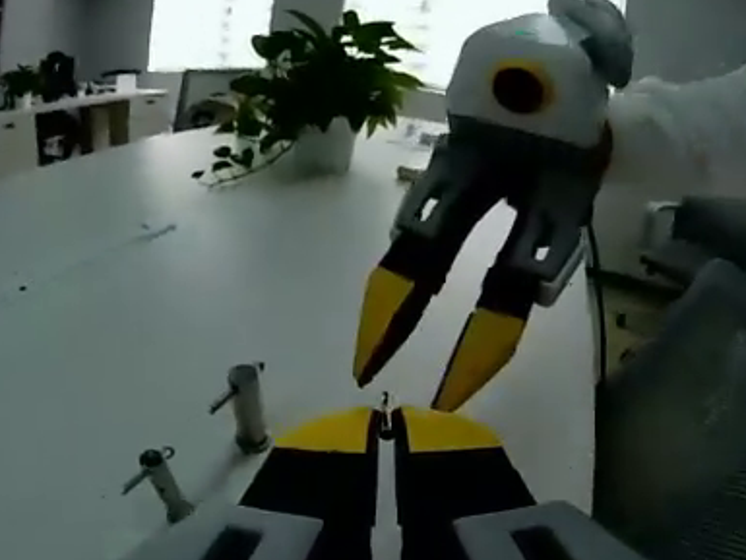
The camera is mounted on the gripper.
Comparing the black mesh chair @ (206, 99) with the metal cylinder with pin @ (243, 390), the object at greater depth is the black mesh chair.
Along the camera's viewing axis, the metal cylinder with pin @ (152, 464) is 15cm out.
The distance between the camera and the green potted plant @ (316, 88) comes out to 80cm.
